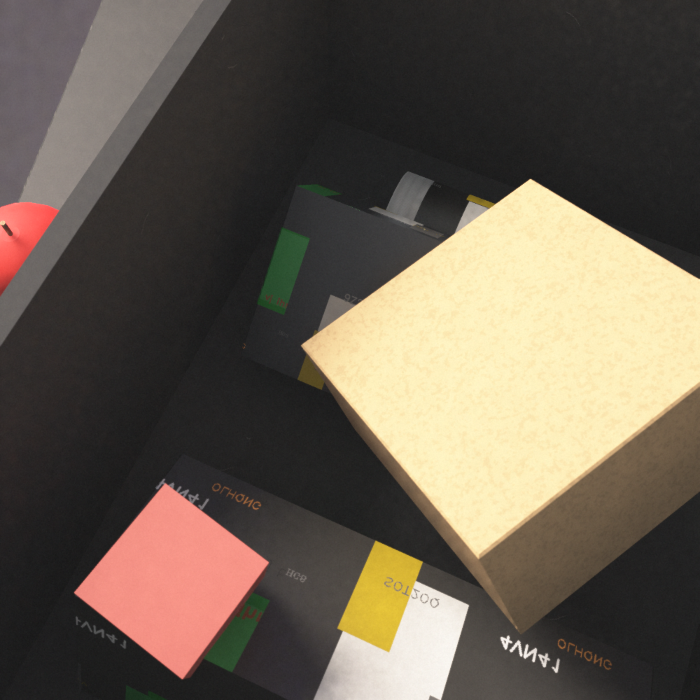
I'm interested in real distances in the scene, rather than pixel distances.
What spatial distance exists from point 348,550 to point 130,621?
0.102 meters

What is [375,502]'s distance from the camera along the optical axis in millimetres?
399

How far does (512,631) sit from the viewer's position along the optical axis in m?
0.310

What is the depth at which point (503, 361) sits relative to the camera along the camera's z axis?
272 millimetres

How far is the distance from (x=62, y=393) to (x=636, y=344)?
0.204 meters

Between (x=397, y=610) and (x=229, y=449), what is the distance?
0.138 metres

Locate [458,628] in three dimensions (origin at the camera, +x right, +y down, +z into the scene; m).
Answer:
(0.041, 0.106, 0.306)

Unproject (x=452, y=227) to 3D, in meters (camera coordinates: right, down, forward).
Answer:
(0.051, -0.061, 0.399)

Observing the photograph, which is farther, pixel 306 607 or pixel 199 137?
pixel 199 137

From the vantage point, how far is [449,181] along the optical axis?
47.3 centimetres

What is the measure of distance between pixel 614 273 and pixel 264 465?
0.668ft

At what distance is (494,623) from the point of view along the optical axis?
31.1cm

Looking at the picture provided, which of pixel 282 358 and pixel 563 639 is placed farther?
pixel 282 358

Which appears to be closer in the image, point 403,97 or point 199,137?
point 199,137

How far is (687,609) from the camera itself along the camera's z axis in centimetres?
38.2

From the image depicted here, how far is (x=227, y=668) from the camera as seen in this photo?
27.6cm

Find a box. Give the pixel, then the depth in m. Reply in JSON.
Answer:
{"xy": [529, 393], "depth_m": 0.260}

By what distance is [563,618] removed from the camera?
1.246ft
